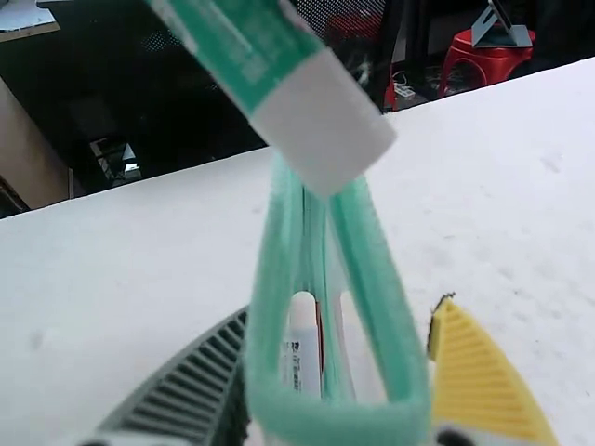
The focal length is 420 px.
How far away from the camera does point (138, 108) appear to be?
1.938 feet

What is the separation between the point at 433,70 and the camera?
6.814ft

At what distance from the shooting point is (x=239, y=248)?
15.74 inches

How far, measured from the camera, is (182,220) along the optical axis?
0.44 meters

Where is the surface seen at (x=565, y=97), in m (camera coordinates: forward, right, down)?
(0.549, 0.349, -0.165)

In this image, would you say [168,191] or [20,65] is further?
[20,65]

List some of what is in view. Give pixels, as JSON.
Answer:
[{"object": "glue stick", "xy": [280, 65]}, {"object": "pouch", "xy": [271, 308]}]

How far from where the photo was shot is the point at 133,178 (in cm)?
71.6

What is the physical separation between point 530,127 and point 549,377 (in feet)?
1.09

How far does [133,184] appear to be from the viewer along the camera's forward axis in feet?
1.64

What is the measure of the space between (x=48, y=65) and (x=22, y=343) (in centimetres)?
116.0

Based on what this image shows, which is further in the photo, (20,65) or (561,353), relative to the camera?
(20,65)

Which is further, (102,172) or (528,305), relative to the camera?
(102,172)

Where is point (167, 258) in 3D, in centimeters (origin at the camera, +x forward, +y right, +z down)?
(40.0, -12.4, 3.4)

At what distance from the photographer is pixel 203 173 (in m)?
0.50

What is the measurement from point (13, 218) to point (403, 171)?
440 millimetres

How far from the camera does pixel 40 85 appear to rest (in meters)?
1.24

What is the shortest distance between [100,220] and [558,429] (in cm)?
44.0
